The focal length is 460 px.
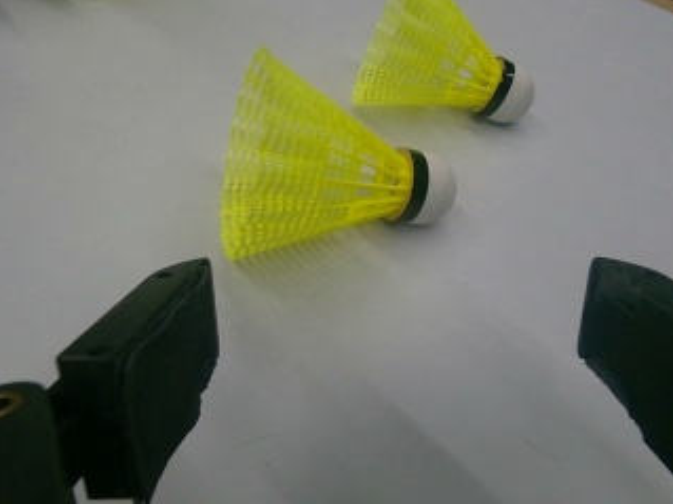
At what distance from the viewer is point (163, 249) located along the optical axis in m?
0.157

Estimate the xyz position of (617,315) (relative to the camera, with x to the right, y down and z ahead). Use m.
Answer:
(0.053, 0.012, 0.084)

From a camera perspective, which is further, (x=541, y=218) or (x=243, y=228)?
(x=541, y=218)

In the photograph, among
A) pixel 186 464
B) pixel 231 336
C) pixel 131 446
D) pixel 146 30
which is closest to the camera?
pixel 131 446

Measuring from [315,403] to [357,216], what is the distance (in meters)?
0.061

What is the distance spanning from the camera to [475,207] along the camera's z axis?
0.185 m

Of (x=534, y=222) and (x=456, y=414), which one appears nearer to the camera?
(x=456, y=414)

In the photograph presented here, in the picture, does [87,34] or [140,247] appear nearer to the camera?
[140,247]

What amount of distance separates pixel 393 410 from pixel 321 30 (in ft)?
0.701

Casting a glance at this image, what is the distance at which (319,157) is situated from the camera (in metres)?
0.136

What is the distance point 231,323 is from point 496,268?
0.096 metres

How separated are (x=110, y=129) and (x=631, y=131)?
0.823 feet

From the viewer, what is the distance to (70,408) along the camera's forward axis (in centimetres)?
6.3

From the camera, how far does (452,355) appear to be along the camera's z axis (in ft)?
0.472

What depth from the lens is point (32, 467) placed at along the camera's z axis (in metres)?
0.050

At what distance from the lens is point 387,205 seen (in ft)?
0.510

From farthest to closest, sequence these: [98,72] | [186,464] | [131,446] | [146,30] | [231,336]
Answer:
[146,30]
[98,72]
[231,336]
[186,464]
[131,446]

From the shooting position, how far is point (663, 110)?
248 millimetres

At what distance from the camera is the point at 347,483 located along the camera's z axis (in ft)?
0.389

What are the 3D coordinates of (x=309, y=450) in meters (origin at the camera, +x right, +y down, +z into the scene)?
(-0.007, 0.053, 0.123)

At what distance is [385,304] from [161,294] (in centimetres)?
8.7

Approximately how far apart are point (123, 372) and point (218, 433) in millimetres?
70

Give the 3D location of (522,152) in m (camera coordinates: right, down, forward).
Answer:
(0.087, -0.047, 0.211)
